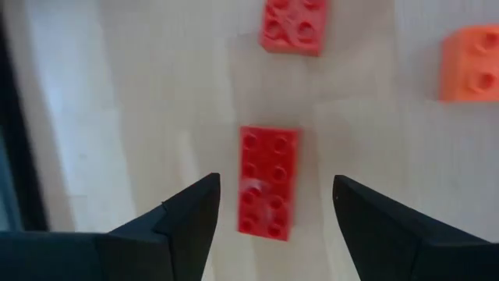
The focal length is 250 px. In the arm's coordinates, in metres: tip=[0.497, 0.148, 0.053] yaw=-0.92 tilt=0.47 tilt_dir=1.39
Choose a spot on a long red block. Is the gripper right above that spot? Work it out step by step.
Long red block: at (267, 181)
Where the gripper would land: (286, 179)
Offset right in the image: about -0.010 m
Offset up in the image: about -0.002 m
Image right, in the arm's axes = (cos(yaw), sin(yaw)) = (cos(-0.92), sin(-0.92)) = (0.606, -0.796)
Image up, in the arm's axes = (-sin(yaw), cos(yaw)) = (0.796, 0.606)
Move = offset right * image right + offset up * image up = -0.010 * (0.606, -0.796) + (-0.002) * (0.796, 0.606) = (-0.008, 0.007) m
New position = tip + move = (0.497, 0.148) + (-0.008, 0.007) = (0.489, 0.155) m
Distance to move = sqrt((-0.008)^2 + 0.007^2) = 0.011 m
Lined up (within 0.02 m)? 0.011 < 0.02, so yes
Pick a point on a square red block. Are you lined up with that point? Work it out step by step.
Square red block: at (294, 25)
Where the gripper would land: (286, 179)
Offset right in the image: about 0.005 m
Offset up in the image: about 0.078 m
Image right, in the arm's axes = (cos(yaw), sin(yaw)) = (cos(-0.92), sin(-0.92)) = (0.606, -0.796)
Image up, in the arm's axes = (-sin(yaw), cos(yaw)) = (0.796, 0.606)
Move = offset right * image right + offset up * image up = 0.005 * (0.606, -0.796) + 0.078 * (0.796, 0.606) = (0.065, 0.043) m
New position = tip + move = (0.497, 0.148) + (0.065, 0.043) = (0.562, 0.191) m
Distance to move = sqrt(0.065^2 + 0.043^2) = 0.078 m
Lined up (within 0.02 m)? 0.078 >= 0.02, so no
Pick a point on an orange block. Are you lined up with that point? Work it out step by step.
Orange block: at (470, 63)
Where the gripper would land: (286, 179)
Offset right in the image: about 0.080 m
Offset up in the image: about 0.052 m
Image right, in the arm's axes = (cos(yaw), sin(yaw)) = (cos(-0.92), sin(-0.92)) = (0.606, -0.796)
Image up, in the arm's axes = (-sin(yaw), cos(yaw)) = (0.796, 0.606)
Move = offset right * image right + offset up * image up = 0.080 * (0.606, -0.796) + 0.052 * (0.796, 0.606) = (0.090, -0.032) m
New position = tip + move = (0.497, 0.148) + (0.090, -0.032) = (0.587, 0.116) m
Distance to move = sqrt(0.090^2 + (-0.032)^2) = 0.096 m
Lined up (within 0.02 m)? 0.096 >= 0.02, so no
